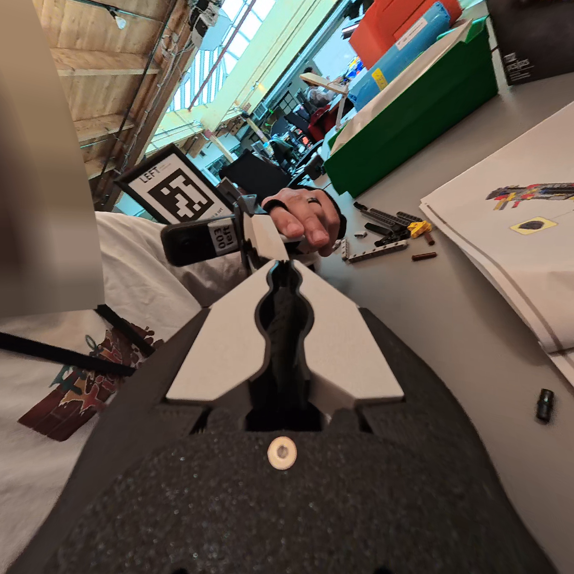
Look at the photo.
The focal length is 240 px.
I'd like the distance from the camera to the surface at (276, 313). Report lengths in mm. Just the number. 374
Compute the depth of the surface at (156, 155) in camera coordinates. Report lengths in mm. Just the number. 761
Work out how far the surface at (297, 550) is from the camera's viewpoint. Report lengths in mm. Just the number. 38
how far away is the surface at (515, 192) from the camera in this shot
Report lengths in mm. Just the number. 231
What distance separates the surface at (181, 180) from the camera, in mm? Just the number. 796
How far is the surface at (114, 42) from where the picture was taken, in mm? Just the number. 3554
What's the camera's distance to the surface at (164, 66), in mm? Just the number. 4176
